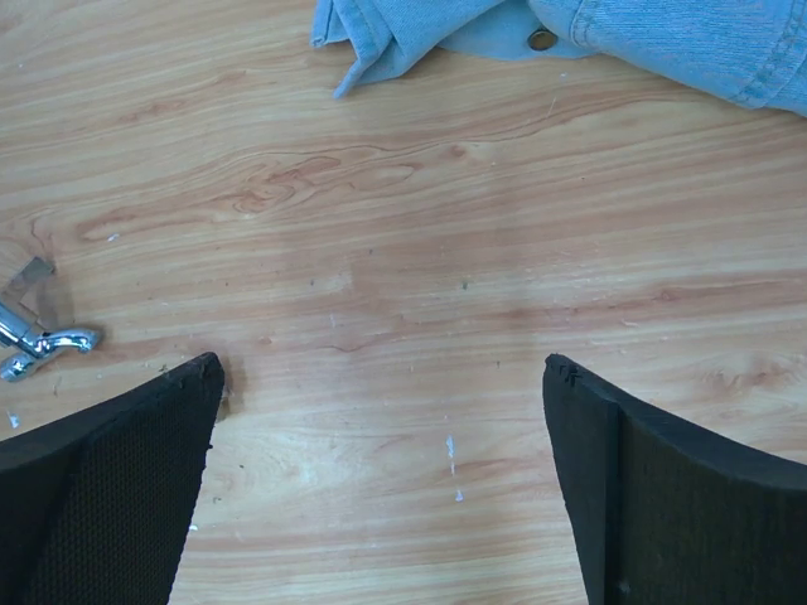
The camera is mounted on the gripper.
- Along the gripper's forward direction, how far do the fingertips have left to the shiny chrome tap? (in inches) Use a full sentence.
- The along-axis distance from the fingertips to the shiny chrome tap works out to 5.6 inches.
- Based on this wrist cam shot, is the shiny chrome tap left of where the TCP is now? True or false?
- True
